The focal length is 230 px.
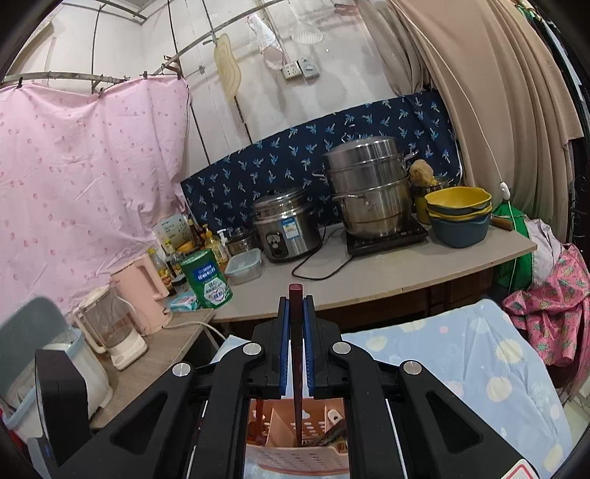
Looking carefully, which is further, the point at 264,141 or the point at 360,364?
the point at 264,141

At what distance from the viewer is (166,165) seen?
1016 mm

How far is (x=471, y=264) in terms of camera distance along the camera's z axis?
487mm

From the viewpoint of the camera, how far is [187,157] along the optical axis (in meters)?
1.188

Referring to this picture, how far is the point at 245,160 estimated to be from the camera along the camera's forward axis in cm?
105.6

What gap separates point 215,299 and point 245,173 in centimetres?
65.9

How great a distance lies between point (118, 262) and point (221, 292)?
47.7cm

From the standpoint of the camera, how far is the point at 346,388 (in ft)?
0.211

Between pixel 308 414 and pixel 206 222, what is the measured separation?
1201 millimetres

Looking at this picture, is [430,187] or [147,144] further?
[147,144]

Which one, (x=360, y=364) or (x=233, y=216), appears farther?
(x=233, y=216)

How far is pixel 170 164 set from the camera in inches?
40.75

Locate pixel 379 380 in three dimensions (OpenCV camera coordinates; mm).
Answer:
(26, 42, 60)

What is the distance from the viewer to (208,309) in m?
0.685

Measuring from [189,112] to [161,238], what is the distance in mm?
762

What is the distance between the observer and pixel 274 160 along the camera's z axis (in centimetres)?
103.3

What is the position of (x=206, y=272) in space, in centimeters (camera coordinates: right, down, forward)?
(-29.0, 8.1, 69.7)

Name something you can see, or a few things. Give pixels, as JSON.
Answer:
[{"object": "dark red chopstick", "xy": [296, 368]}, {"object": "pink perforated utensil basket", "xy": [295, 457]}]
